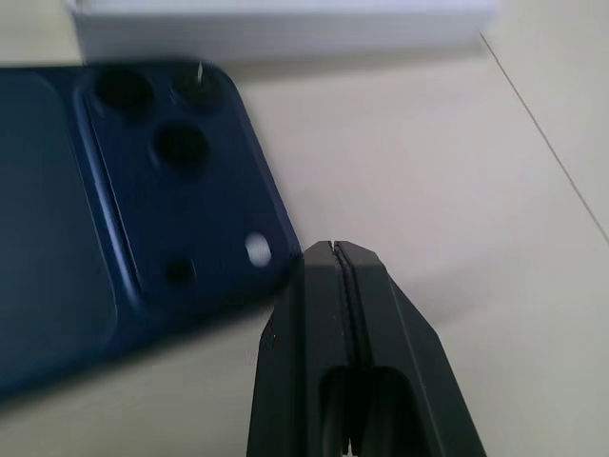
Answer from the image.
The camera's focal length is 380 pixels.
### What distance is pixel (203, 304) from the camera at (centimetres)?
8.2

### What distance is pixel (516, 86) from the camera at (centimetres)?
17.4

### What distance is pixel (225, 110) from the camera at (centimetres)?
10.2

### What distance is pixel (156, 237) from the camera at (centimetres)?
8.6

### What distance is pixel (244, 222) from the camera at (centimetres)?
9.4

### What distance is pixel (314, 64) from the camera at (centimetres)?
13.1

